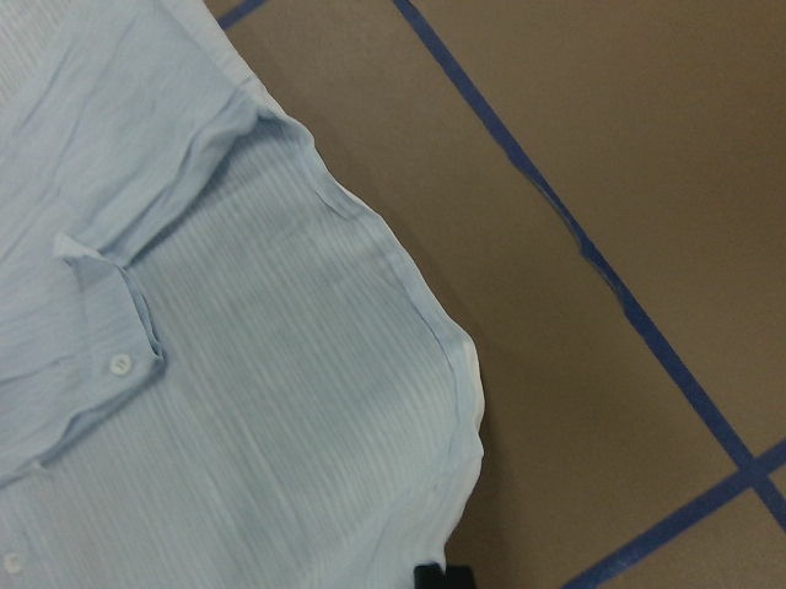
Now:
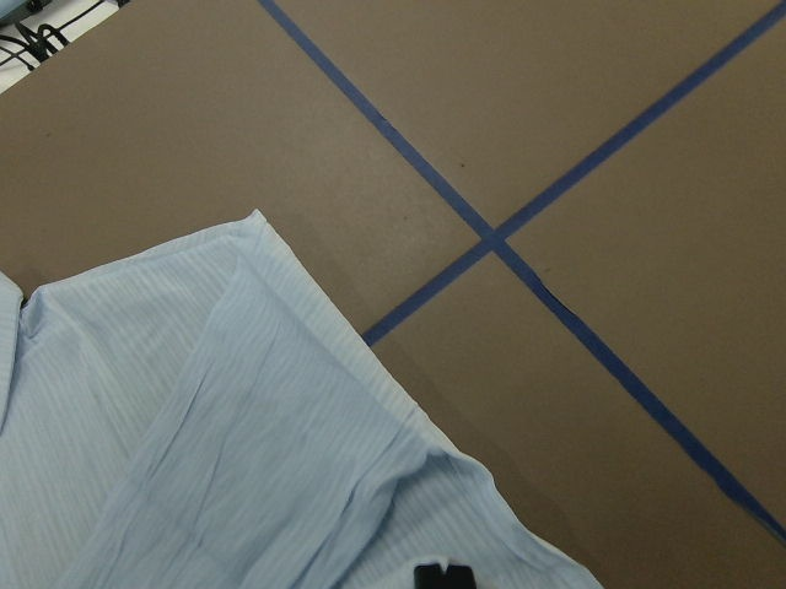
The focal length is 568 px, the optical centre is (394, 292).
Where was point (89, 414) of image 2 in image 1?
out of view
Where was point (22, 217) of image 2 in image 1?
out of view
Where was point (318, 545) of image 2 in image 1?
[160, 194]
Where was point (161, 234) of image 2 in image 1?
out of view
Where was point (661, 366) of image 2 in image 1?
[483, 50]
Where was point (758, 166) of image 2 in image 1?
out of view
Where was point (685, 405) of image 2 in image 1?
[497, 85]
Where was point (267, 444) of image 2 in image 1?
[121, 111]
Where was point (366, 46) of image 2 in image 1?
out of view
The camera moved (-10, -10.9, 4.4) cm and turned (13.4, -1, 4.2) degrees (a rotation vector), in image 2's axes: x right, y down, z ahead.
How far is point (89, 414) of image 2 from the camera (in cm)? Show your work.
Same point in image 1: out of view, so can't triangulate
Estimated depth ≈ 37.6 cm
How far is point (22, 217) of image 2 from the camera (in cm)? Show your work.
Same point in image 1: out of view, so can't triangulate
Estimated depth ≈ 45.0 cm
